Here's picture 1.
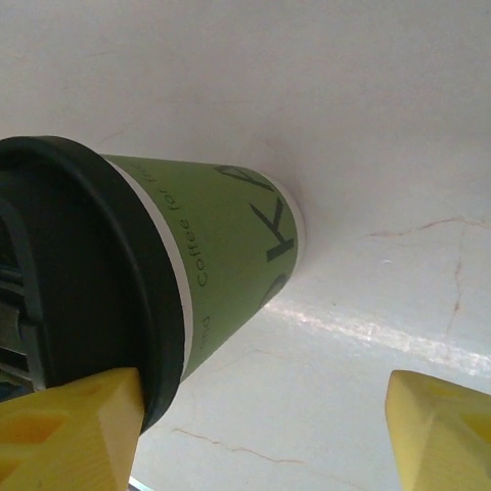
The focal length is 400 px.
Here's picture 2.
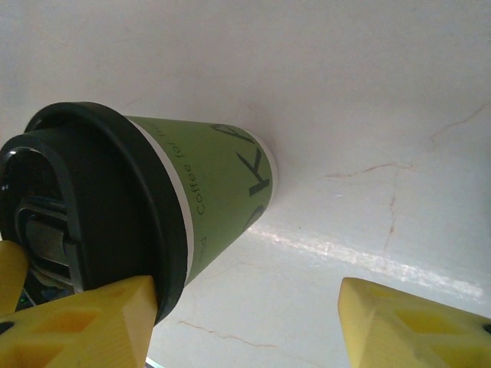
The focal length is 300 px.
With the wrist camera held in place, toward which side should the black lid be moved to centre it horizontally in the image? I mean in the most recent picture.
Right
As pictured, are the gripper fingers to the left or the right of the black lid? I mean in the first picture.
Right
